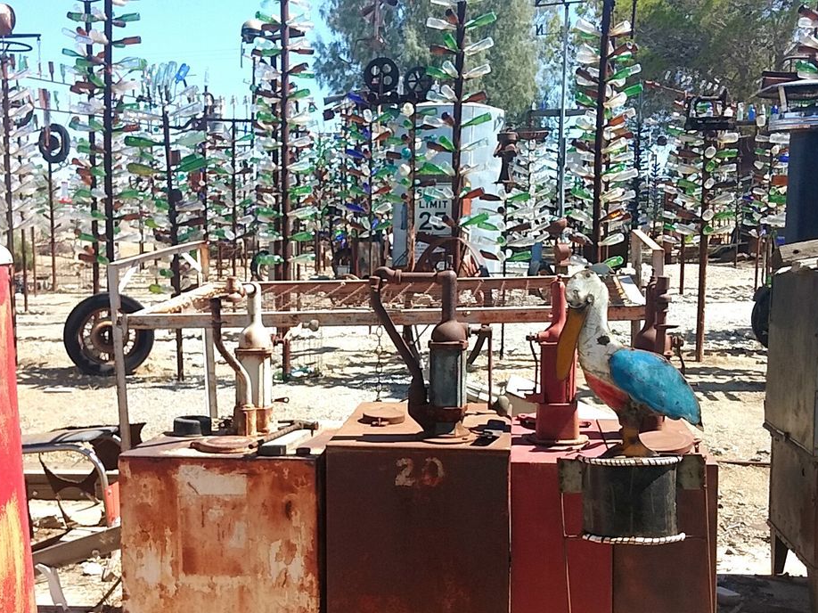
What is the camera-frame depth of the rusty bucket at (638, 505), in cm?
286.3
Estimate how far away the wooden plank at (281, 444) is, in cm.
328.3
